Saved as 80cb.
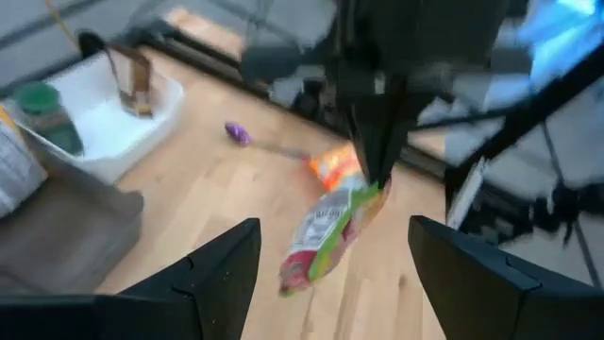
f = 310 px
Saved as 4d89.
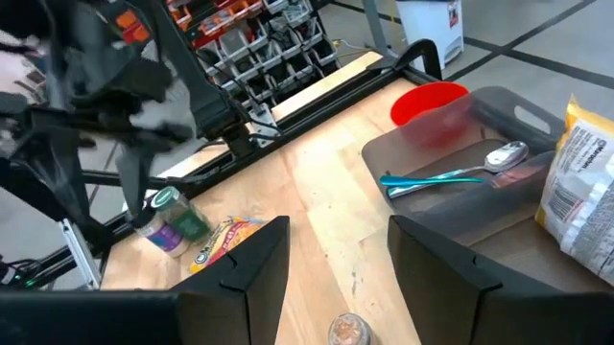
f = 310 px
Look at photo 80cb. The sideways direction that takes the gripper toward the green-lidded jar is left.
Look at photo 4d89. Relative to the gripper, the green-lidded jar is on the left.
